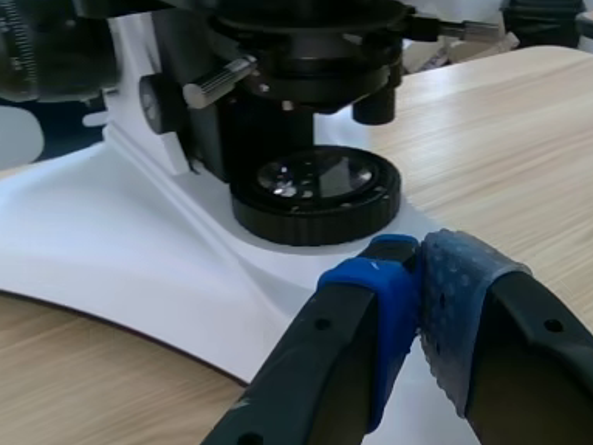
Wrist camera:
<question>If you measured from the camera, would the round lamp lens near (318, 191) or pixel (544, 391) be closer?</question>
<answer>pixel (544, 391)</answer>
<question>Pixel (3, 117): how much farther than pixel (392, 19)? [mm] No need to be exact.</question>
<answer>roughly 908 mm</answer>
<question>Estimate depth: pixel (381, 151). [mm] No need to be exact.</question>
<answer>roughly 462 mm</answer>
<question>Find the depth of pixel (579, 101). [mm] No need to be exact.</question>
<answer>roughly 539 mm</answer>
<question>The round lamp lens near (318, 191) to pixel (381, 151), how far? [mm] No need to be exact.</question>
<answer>roughly 255 mm</answer>
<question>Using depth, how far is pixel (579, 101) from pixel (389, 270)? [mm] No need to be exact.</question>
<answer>roughly 510 mm</answer>
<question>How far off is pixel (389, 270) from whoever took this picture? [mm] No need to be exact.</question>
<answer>roughly 107 mm</answer>
